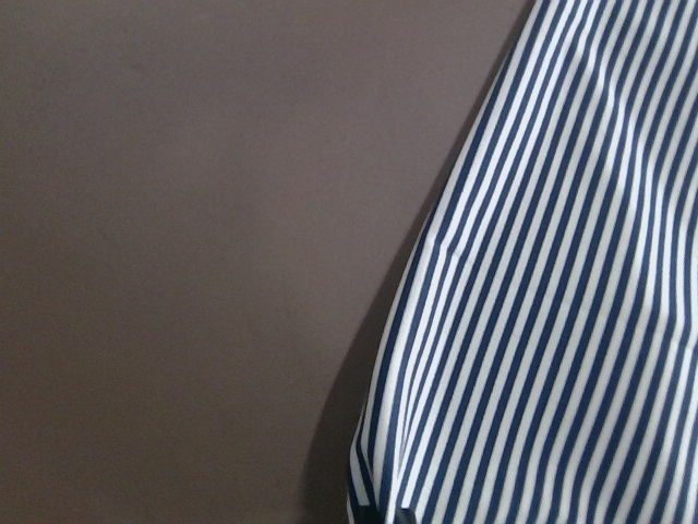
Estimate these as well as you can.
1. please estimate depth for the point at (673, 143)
206 mm.
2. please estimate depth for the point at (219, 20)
201 mm.
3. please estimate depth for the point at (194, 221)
185 mm.
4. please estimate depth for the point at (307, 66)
201 mm.
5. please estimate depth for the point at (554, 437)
184 mm.
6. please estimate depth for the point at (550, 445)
183 mm.
